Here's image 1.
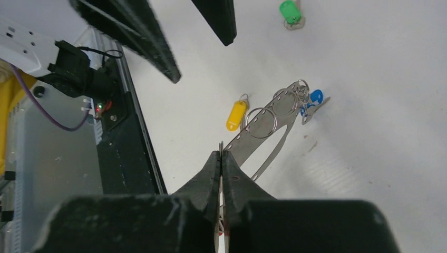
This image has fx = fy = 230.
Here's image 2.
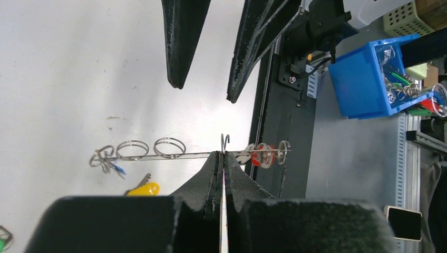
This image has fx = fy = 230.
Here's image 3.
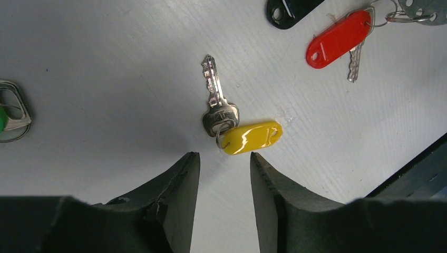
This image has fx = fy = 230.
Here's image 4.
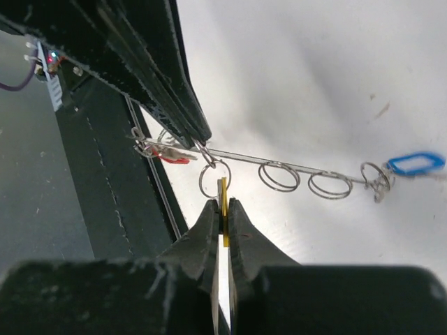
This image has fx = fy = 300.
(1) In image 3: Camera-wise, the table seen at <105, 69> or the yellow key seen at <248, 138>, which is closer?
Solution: table
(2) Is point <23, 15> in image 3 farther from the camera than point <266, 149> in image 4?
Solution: No
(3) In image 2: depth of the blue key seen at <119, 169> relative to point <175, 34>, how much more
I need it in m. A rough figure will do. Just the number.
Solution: 0.21
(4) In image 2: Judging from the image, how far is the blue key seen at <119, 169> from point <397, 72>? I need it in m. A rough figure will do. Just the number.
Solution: 0.70
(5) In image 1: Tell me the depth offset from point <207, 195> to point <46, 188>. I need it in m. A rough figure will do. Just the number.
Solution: 0.51
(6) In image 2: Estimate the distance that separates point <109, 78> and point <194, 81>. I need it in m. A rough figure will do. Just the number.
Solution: 0.13
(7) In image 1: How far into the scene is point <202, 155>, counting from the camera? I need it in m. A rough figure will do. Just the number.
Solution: 0.36
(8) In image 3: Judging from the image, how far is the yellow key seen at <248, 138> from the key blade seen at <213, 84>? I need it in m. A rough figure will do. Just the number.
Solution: 0.05
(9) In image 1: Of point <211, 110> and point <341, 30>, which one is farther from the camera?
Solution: point <211, 110>
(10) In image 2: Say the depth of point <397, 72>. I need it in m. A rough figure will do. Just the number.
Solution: 0.60
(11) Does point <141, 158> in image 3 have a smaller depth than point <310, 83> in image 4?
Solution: Yes
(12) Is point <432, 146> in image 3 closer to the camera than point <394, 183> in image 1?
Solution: No
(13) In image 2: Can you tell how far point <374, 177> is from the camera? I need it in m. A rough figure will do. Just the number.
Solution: 0.59
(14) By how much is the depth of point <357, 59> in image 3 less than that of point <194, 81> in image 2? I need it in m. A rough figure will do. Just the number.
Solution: 0.23
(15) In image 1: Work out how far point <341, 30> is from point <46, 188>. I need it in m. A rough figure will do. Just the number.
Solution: 0.74
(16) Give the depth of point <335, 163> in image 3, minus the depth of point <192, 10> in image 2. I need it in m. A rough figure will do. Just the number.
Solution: 0.10
